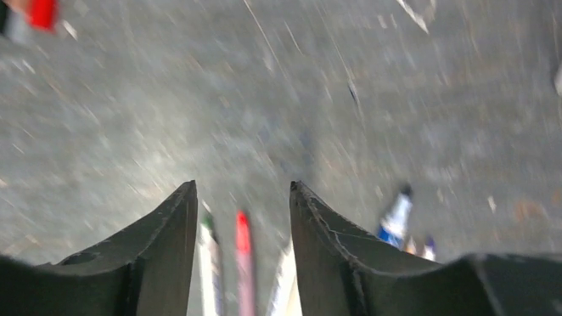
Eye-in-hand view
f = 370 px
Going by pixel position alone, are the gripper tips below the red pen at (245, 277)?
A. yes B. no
B
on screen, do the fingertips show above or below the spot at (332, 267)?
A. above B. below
A
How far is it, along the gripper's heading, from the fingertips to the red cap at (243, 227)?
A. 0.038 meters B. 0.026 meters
A
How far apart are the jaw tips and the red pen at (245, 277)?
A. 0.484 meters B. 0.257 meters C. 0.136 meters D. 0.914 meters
C
